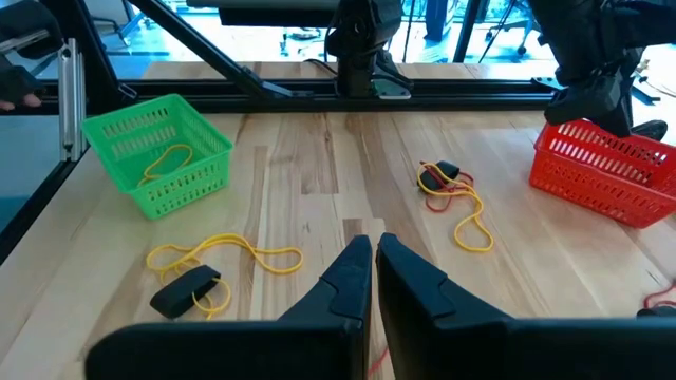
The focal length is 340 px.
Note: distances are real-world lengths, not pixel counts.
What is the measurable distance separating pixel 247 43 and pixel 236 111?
1.846 metres

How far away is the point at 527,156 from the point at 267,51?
1.915 meters

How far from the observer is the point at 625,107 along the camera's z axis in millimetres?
355

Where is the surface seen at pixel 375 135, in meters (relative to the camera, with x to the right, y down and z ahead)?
(0.044, -0.078, 0.489)

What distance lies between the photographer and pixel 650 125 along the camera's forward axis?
469 millimetres

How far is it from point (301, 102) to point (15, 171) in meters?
0.360

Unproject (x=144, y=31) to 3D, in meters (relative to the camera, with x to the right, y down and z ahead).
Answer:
(-1.683, -1.335, 2.844)

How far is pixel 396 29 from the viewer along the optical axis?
474 millimetres

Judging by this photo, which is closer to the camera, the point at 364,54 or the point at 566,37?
the point at 566,37

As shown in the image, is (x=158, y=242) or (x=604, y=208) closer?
(x=158, y=242)

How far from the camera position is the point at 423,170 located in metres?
0.435

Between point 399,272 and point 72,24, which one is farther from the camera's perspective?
point 72,24

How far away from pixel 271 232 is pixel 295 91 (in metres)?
0.284

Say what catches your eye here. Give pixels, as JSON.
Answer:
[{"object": "thin red strand", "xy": [379, 361]}, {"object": "black band", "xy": [190, 290]}]

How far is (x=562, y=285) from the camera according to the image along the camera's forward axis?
321 millimetres

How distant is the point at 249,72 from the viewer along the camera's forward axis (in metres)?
0.485

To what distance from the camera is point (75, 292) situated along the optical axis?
0.955 feet

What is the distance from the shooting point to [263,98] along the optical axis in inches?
19.92
